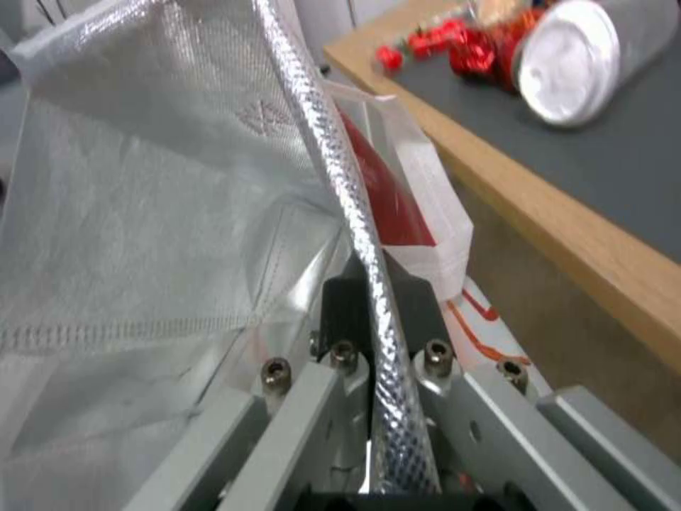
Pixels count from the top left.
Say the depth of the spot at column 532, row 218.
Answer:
Roughly 28.7 cm.
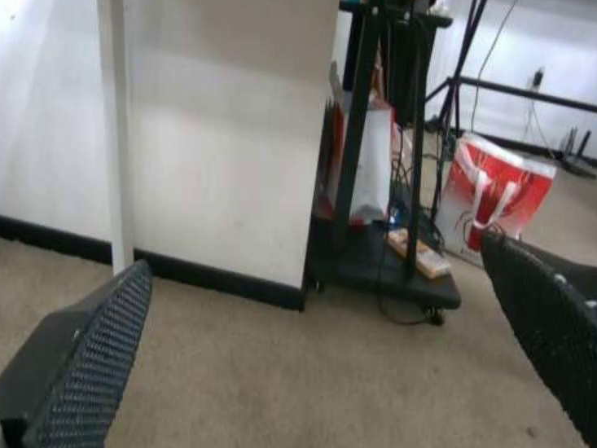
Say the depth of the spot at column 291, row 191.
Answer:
Roughly 90.9 cm.
